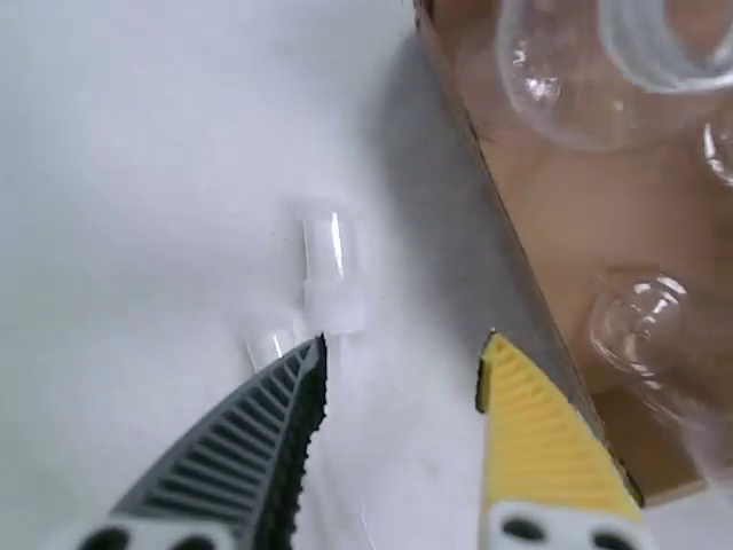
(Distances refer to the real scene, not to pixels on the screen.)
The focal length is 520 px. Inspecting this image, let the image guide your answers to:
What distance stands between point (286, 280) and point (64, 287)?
0.08 metres

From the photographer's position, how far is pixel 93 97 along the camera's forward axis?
0.17 metres

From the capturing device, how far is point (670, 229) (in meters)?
0.17

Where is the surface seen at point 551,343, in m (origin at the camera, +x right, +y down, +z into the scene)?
(0.070, 0.026, 0.186)

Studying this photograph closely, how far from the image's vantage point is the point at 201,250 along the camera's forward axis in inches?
7.05

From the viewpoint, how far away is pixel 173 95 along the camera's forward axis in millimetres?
163

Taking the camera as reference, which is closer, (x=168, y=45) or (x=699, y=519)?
(x=168, y=45)

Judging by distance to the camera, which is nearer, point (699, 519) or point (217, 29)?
point (217, 29)

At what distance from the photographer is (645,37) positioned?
0.15m

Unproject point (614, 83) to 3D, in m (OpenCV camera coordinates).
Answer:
(0.079, -0.057, 0.160)

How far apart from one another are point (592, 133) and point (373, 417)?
0.12 m

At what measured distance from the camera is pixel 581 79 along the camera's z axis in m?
0.16

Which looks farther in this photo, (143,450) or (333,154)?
(143,450)

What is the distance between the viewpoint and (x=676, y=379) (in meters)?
0.19

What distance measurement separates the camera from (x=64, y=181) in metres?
0.17

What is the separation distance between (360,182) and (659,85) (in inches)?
3.77

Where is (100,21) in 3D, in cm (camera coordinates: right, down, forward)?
(-7.7, -7.5, 15.7)

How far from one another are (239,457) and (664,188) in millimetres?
155

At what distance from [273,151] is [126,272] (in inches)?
2.71

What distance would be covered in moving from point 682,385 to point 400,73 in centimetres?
15.1

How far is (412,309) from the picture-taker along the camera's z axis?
7.08 inches
